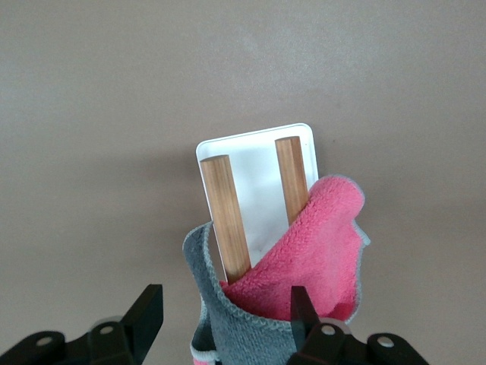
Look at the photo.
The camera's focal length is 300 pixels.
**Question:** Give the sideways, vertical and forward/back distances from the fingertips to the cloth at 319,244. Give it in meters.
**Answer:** The move is 0.052m to the right, 0.028m up and 0.006m forward.

